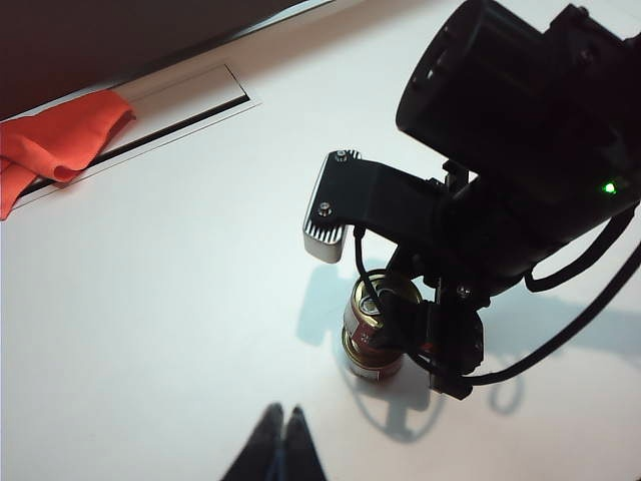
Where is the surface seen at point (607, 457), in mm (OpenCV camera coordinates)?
(210, 163, 343)

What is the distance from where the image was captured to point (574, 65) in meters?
0.168

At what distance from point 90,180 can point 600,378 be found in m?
0.581

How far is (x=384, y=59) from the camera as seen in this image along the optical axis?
0.640 metres

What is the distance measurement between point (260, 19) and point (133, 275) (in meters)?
0.438

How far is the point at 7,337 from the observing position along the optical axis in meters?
0.453

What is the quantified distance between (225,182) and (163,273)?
13.1 cm

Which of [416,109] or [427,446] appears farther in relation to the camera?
[427,446]

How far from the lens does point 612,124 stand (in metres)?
0.174

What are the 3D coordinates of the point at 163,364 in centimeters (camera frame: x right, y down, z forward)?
(-15.2, 11.3, 42.0)

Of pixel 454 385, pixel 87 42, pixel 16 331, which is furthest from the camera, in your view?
pixel 87 42

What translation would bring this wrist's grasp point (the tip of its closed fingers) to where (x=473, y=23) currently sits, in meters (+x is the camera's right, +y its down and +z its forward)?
(0.063, -0.119, 0.075)

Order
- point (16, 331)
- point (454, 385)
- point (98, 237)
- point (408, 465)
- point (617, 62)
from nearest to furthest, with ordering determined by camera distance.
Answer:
1. point (617, 62)
2. point (454, 385)
3. point (408, 465)
4. point (16, 331)
5. point (98, 237)

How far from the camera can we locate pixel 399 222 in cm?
25.4

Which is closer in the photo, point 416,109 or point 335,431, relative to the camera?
point 416,109

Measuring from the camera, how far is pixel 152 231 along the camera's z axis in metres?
0.509

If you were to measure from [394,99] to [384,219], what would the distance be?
38.6 cm

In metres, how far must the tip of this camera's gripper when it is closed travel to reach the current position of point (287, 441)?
0.305

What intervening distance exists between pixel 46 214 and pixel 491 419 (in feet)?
1.718

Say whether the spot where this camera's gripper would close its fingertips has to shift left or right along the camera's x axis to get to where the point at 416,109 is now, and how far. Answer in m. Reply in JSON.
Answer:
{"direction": "right", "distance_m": 0.046}

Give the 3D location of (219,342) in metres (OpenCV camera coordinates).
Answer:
(-0.102, 0.094, 0.427)

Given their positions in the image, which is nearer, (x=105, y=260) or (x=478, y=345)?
(x=478, y=345)

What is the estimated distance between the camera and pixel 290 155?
55.4cm

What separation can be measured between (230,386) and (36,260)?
27.8 centimetres

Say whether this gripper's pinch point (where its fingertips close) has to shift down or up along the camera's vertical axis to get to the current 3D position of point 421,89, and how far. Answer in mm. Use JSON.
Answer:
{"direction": "up", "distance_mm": 102}

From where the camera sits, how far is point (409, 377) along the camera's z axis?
39.1 centimetres

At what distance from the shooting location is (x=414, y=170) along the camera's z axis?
20.49 inches
